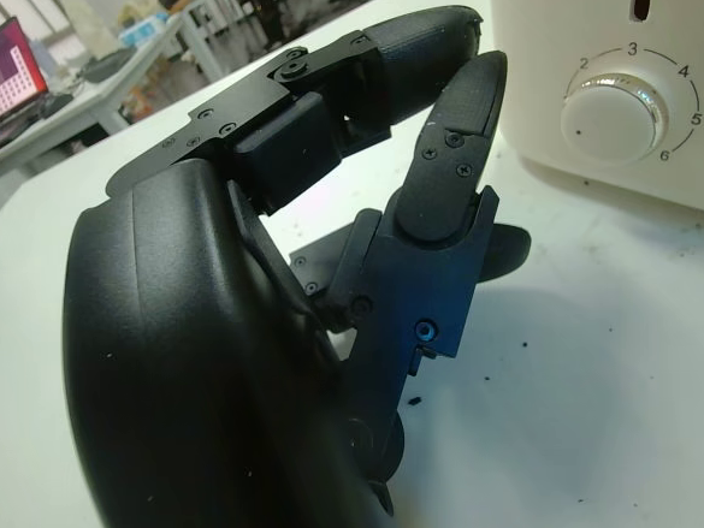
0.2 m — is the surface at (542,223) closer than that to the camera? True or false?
True.

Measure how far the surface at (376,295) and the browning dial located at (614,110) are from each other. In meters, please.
0.091 m.

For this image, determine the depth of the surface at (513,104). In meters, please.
0.147 m.

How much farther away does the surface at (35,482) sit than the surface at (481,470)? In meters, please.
0.055 m.

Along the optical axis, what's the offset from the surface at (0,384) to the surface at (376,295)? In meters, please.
-0.143 m.

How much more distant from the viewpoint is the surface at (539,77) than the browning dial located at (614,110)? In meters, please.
0.025 m.

